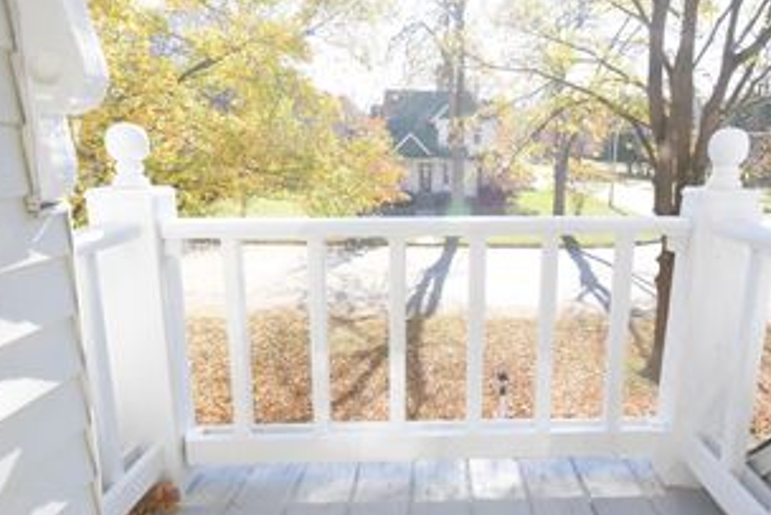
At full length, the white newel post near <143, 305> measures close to 102 cm.
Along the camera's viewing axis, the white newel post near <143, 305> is 205 cm out.
